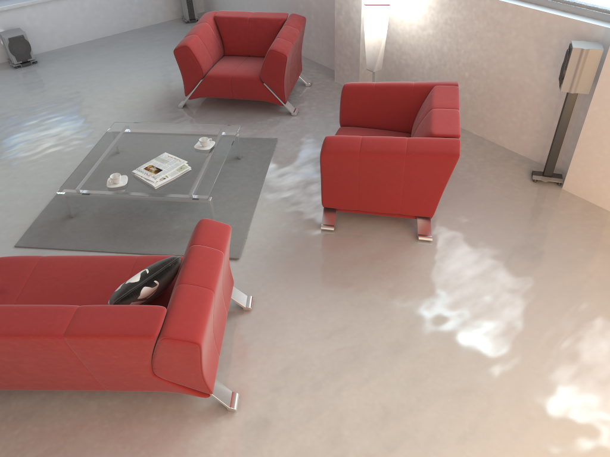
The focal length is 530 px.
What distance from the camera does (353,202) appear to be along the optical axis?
3850 mm

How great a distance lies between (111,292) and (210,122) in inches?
108

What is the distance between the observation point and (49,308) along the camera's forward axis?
2.42m

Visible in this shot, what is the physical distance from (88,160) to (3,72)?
10.8 ft

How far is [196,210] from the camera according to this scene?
4165 mm

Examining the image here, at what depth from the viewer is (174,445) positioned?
8.71 ft

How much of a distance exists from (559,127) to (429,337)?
6.80ft

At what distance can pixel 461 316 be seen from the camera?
3.25 meters

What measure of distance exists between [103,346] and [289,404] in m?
1.03

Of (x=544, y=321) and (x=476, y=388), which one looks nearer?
(x=476, y=388)

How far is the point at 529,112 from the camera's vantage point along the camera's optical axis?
4.42 m

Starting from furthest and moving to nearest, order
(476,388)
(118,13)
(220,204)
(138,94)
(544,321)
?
1. (118,13)
2. (138,94)
3. (220,204)
4. (544,321)
5. (476,388)

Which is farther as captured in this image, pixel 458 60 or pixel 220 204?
pixel 458 60

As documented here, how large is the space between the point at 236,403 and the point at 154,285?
2.53 ft

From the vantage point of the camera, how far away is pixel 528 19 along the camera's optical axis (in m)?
4.09

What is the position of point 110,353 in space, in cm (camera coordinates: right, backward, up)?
(-88, -238, -57)

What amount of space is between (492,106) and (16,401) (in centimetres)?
422

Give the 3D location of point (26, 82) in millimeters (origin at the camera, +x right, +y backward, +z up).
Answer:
(-3294, -6249, 1730)

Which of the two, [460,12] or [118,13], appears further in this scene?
[118,13]

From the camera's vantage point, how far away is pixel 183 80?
5353mm

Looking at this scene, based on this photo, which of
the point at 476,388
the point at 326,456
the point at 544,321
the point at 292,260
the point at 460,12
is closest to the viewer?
the point at 326,456

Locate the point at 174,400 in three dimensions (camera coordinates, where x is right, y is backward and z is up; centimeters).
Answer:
(-70, -286, -93)

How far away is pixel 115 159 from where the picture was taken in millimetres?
4263
